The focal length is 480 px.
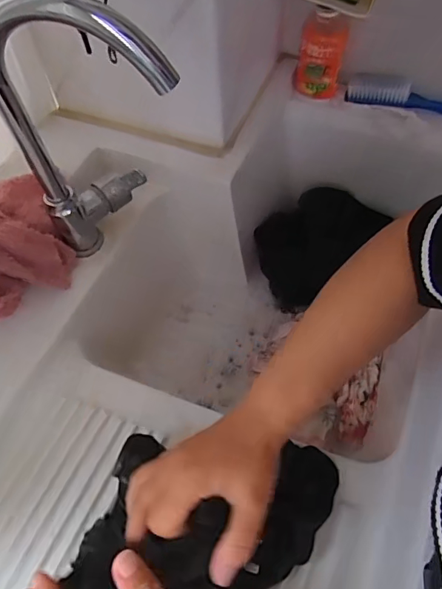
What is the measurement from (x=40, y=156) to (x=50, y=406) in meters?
0.267

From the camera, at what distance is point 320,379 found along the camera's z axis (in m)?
0.382

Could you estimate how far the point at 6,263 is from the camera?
0.536 meters

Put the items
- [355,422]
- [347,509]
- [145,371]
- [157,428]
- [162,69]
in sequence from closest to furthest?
[162,69]
[347,509]
[157,428]
[355,422]
[145,371]

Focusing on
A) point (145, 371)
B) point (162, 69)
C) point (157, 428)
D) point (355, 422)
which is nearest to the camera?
point (162, 69)

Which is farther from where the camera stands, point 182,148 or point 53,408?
point 182,148

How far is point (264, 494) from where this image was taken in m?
0.347

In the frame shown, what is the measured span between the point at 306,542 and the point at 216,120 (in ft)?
1.853

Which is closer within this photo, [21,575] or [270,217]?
[21,575]

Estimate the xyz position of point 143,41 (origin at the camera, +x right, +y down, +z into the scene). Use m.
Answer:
(-0.058, -0.193, 0.361)

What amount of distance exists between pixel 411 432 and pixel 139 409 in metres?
0.313

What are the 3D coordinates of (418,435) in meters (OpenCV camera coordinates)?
(0.230, 0.164, 0.544)

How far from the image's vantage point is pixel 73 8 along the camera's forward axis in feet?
1.138

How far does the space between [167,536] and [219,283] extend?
1.487 ft

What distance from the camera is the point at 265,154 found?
2.336 feet

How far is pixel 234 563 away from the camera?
0.334 meters

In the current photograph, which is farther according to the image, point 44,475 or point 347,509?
point 44,475

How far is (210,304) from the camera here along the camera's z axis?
0.757 m

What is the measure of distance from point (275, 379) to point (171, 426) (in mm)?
162

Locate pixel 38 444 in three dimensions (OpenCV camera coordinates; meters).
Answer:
(-0.191, 0.157, 0.521)

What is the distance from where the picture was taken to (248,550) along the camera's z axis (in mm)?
334

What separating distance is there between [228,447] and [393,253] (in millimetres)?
206

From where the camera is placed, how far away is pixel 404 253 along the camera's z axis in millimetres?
385
